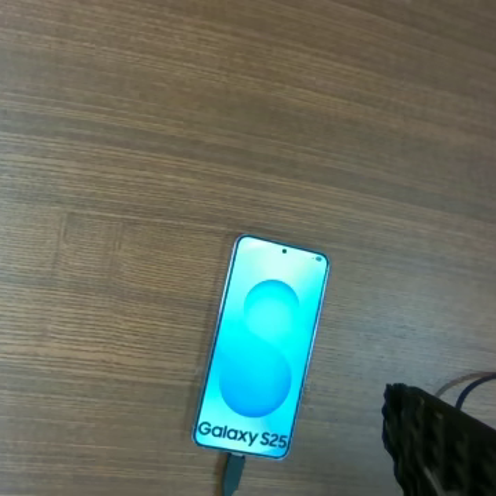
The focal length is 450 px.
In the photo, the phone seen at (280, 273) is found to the right of the gripper.
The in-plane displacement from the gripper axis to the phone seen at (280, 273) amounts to 67 mm right and 79 mm down.
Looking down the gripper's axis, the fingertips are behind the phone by 201 mm.
